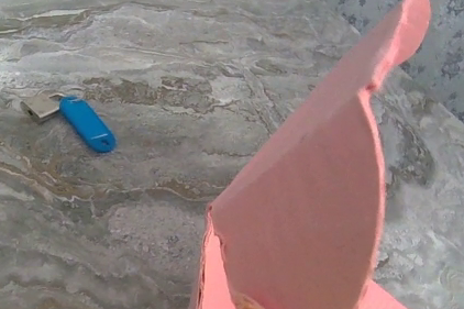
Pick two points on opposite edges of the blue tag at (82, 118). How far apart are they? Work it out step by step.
Real size ≈ 4.9 cm
Opposite edges: (64, 97), (110, 151)
Size in the image = √((110 − 64)² + (151 − 97)²) = 71 px
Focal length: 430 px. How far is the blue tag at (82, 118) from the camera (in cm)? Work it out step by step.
Distance = focal length × real size / size in the image = 430 × 4.9 / 71 = 29.7 cm
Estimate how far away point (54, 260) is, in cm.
22.9
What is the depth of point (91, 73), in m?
0.33
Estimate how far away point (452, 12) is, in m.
0.59
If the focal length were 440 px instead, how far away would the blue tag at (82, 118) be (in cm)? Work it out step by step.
Distance = focal length × real size / size in the image = 440 × 4.9 / 71 = 30.4 cm
